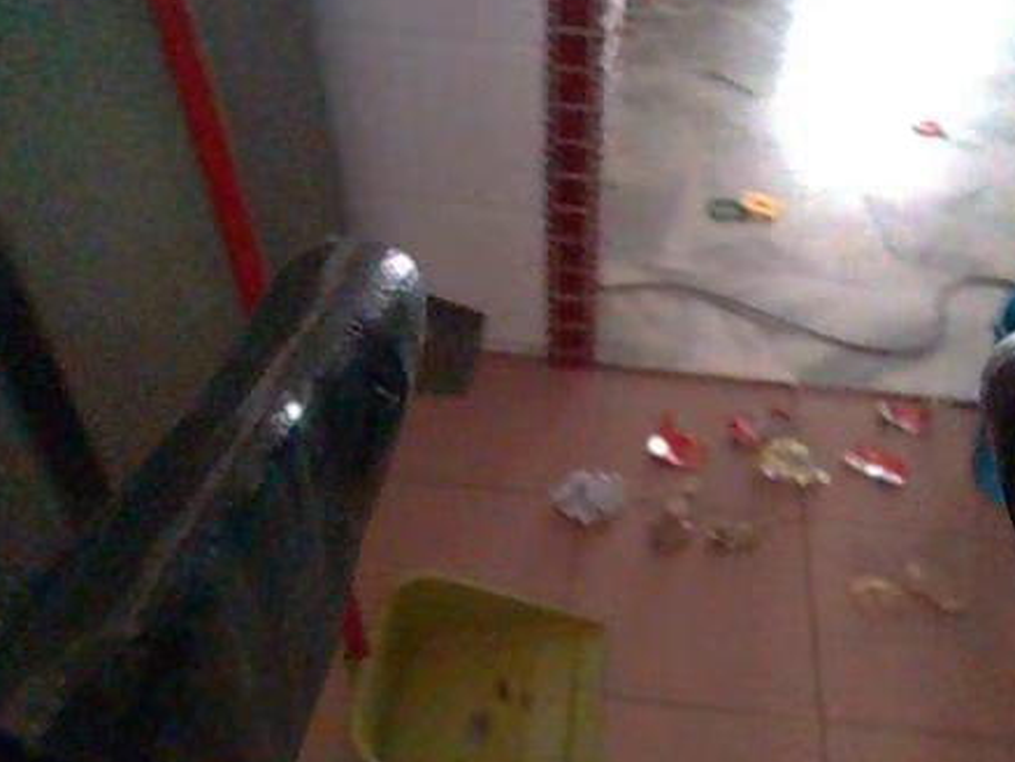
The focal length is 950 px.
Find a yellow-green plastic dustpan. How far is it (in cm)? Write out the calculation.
Location: (479, 712)
Edge pixels: (356, 679), (606, 753)
Apparent size = √((606 - 356)² + (753 - 679)²) = 261 px
Real size ≈ 24.8 cm
Depth = focal length × real size / apparent size = 950 × 24.8 / 261 = 90.3 cm
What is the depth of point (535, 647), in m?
0.988
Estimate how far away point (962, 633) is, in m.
1.039
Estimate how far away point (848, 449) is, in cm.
126.9
